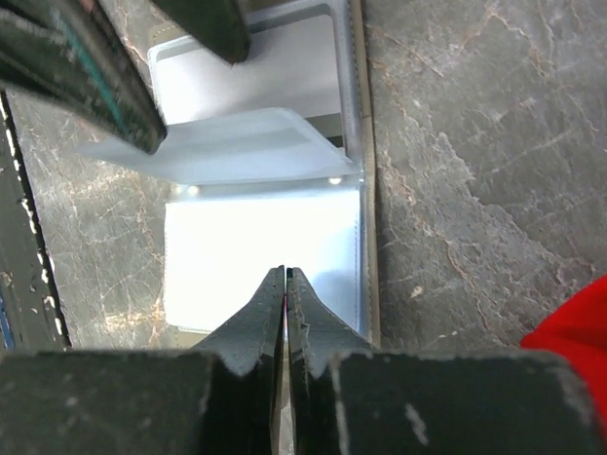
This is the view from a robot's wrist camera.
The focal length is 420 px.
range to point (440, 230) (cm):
15.9
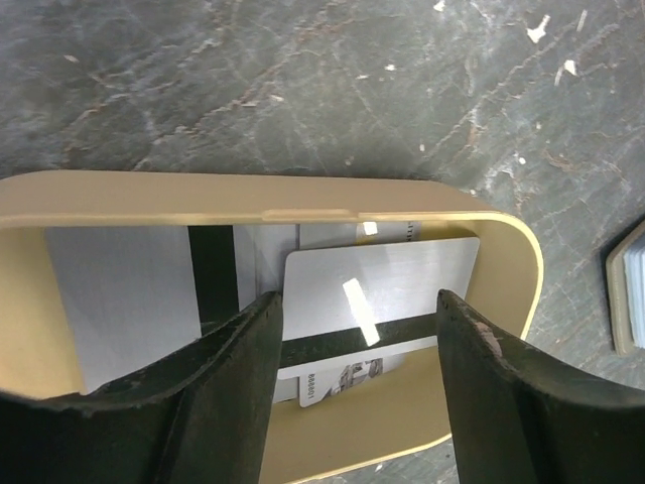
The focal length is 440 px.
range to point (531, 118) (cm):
17.6
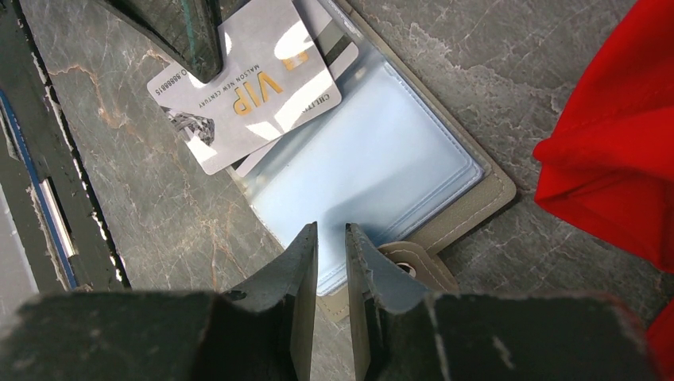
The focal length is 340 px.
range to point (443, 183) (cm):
13.5
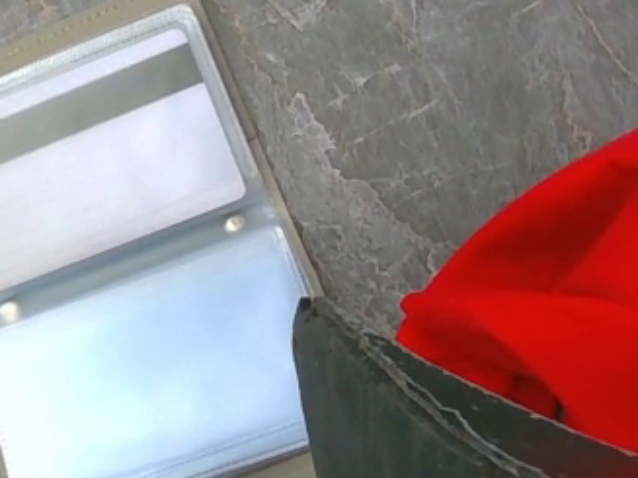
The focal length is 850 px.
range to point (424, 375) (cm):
11.0
